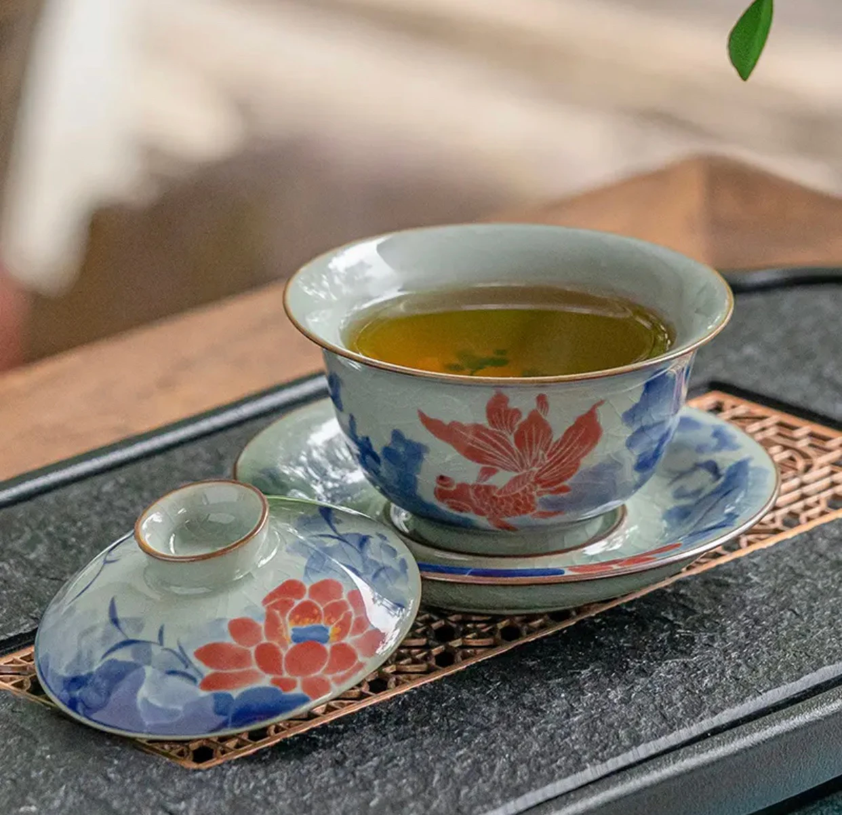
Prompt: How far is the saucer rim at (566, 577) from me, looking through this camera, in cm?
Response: 43.7 centimetres

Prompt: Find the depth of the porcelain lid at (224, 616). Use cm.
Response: 41.7 centimetres

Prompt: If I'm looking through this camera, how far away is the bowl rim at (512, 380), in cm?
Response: 43.5 centimetres

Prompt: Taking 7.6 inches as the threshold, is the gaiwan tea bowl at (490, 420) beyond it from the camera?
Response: yes

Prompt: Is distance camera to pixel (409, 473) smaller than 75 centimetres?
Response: yes

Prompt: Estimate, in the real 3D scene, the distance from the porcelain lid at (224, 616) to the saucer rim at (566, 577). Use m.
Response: 0.074 metres

